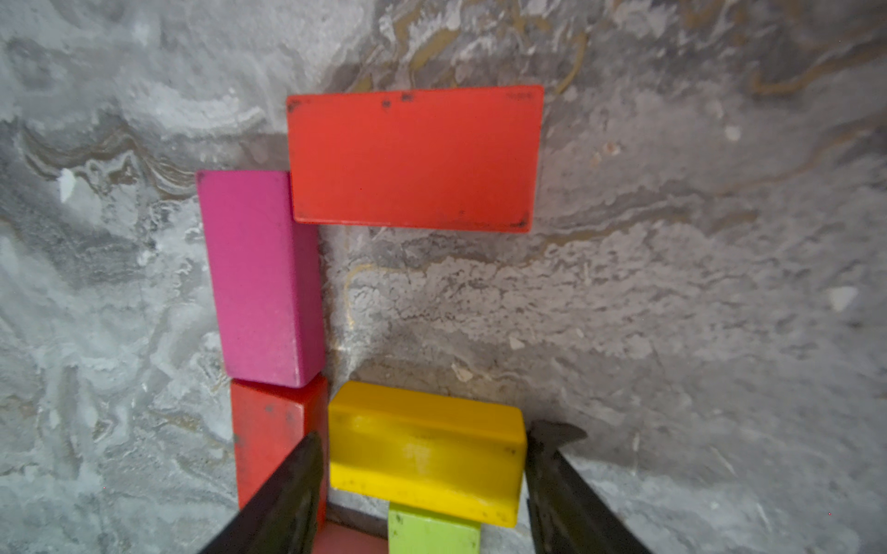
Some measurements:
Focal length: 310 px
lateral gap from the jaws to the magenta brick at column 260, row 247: left: 4.6 centimeters
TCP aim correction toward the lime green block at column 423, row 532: left: 0.1 centimeters, down: 2.5 centimeters
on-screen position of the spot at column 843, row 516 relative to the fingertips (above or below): below
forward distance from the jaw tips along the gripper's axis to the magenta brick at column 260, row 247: 1.7 centimeters
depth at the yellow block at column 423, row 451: 8.8 centimeters
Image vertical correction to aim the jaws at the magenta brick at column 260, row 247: up
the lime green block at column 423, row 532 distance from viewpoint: 9.8 centimeters
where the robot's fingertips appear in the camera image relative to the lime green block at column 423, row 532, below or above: above
